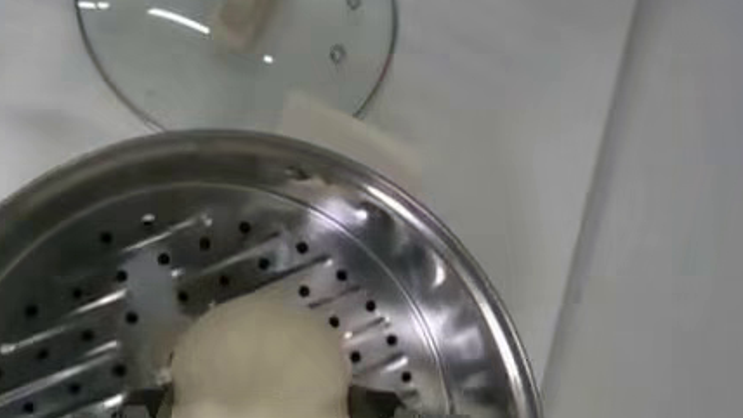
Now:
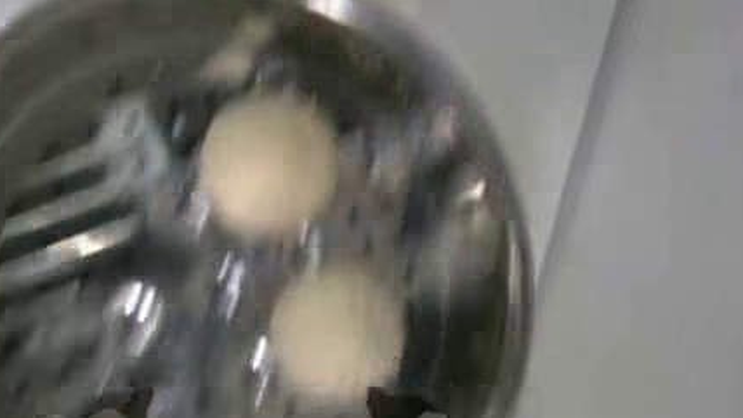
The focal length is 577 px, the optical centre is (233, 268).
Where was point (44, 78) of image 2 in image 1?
[29, 244]
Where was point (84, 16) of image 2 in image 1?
[71, 195]
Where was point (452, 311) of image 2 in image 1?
out of view
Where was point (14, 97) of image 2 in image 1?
out of view
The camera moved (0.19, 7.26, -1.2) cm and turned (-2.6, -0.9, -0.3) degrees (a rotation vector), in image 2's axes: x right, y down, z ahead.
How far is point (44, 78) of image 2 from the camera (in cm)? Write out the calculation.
Same point in image 1: (29, 244)
Lens distortion: small
Corrected for the turn = (29, 244) rotated by (2.6, 0.9, 0.3) degrees = (39, 217)
Parallax in y = 217 − 78 = 139 px
Pixels from centre = 217 − 268 = -51 px
Depth = (focal length × move down − pixels from centre × move ahead) / parallax = (577 × 7.26 − (-51) × (-1.2)) / 139 = (4189.02 − 61.2) / 139 = 4127.82 / 139 = 29.7 cm
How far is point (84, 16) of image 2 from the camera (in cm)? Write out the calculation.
Same point in image 1: (71, 195)
Lens distortion: small
Corrected for the turn = (71, 195) rotated by (2.6, 0.9, 0.3) degrees = (80, 168)
Parallax in y = 168 − 16 = 152 px
Pixels from centre = 168 − 268 = -100 px
Depth = (focal length × move down − pixels from centre × move ahead) / parallax = (577 × 7.26 − (-100) × (-1.2)) / 152 = (4189.02 − 120) / 152 = 4069.02 / 152 = 26.8 cm
